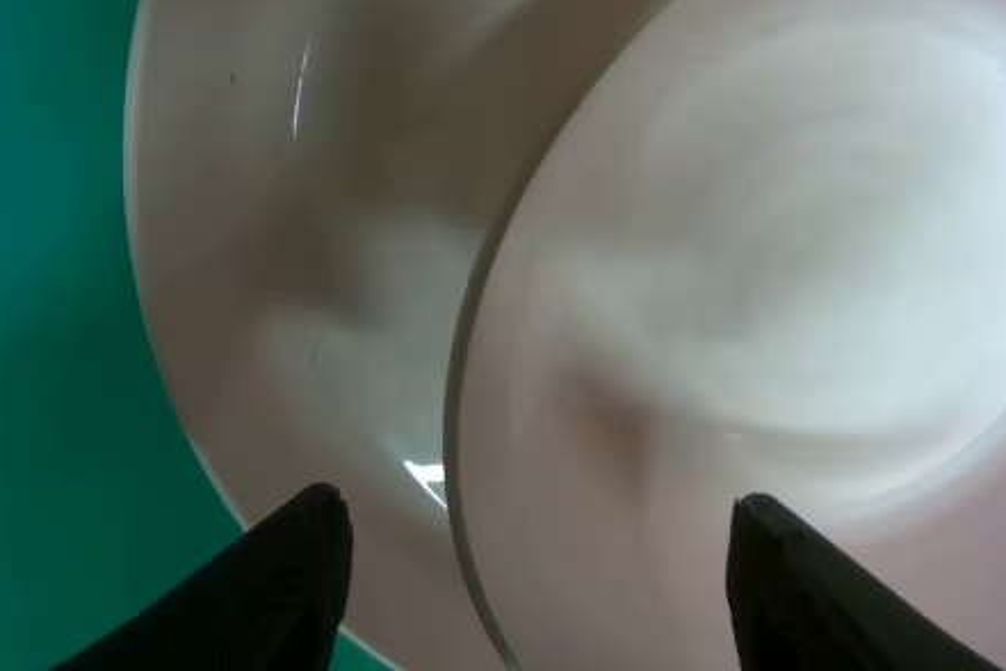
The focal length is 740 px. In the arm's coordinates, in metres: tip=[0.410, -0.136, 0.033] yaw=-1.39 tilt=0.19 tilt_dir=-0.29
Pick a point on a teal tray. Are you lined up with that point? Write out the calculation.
Teal tray: pixel (17, 503)
Spot straight below the gripper: (523, 423)
Error right in the picture ~ -0.089 m
Error up in the picture ~ -0.018 m
Picture right, in the arm's axes = (cos(yaw), sin(yaw)) = (cos(-1.39), sin(-1.39)) = (0.180, -0.984)
Picture up, in the arm's axes = (-sin(yaw), cos(yaw)) = (0.984, 0.180)
Move = error right * picture right + error up * picture up = -0.089 * (0.180, -0.984) + (-0.018) * (0.984, 0.180) = (-0.034, 0.084) m
New position = tip + move = (0.410, -0.136) + (-0.034, 0.084) = (0.376, -0.052) m
Distance to move = sqrt((-0.034)**2 + 0.084**2) = 0.091 m
Lined up (within 0.02 m)? 0.091 >= 0.02, so no
